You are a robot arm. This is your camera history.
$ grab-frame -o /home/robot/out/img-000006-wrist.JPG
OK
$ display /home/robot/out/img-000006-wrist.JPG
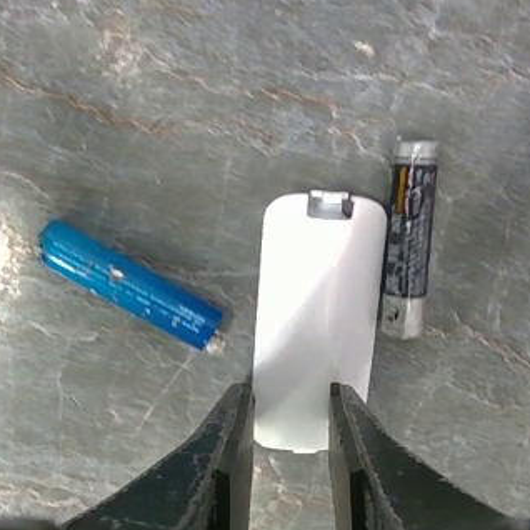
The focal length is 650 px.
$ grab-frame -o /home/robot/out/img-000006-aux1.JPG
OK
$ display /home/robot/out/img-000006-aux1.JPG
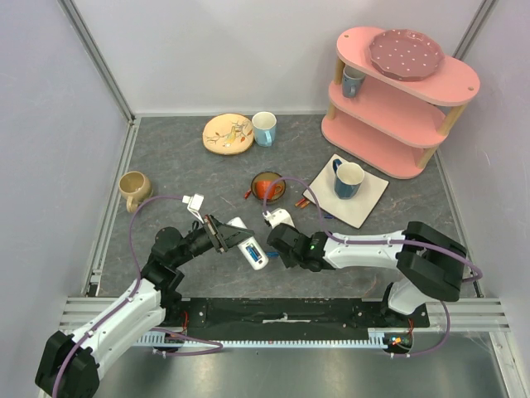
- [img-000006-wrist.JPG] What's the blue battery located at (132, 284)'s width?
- Approx. 1.0cm
